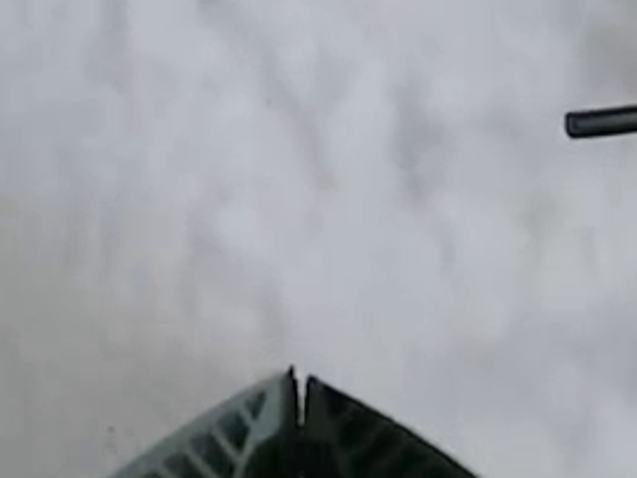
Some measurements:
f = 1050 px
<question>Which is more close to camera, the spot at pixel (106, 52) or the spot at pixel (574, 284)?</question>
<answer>The spot at pixel (574, 284).</answer>
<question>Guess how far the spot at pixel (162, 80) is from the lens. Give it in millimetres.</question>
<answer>200 millimeters.</answer>
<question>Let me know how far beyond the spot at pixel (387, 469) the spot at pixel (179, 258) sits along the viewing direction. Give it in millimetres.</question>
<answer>76 millimeters.</answer>
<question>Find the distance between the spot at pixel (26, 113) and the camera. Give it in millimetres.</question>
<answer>209 millimeters.</answer>
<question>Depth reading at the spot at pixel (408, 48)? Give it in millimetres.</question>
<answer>186 millimeters.</answer>
